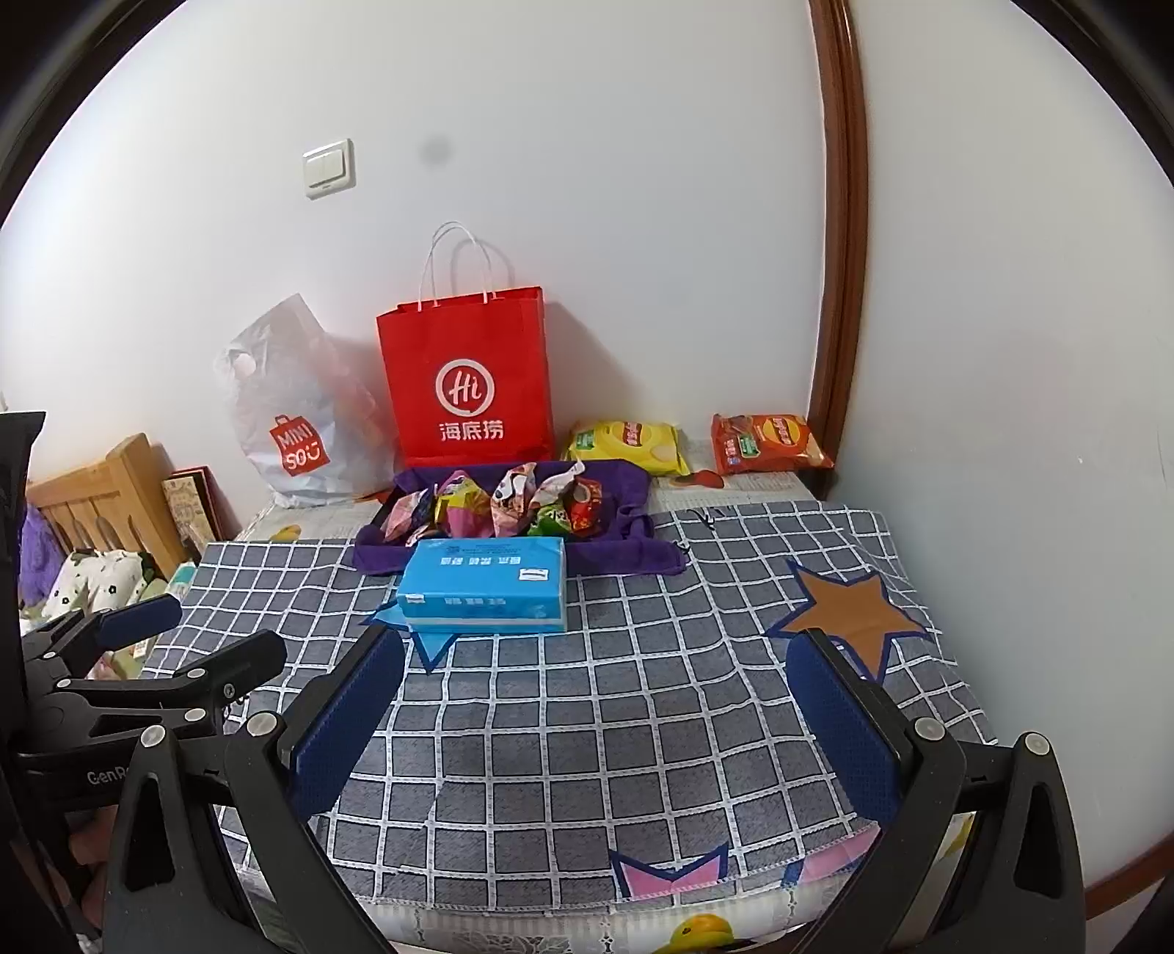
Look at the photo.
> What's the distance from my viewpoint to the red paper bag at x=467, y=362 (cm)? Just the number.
57.2
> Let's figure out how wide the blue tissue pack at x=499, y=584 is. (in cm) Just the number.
9.1
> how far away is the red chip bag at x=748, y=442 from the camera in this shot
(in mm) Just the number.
686
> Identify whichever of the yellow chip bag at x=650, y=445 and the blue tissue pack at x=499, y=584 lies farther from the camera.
yellow chip bag
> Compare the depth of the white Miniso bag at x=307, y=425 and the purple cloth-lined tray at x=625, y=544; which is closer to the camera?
purple cloth-lined tray
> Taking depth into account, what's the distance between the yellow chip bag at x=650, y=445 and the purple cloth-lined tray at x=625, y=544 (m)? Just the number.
0.250
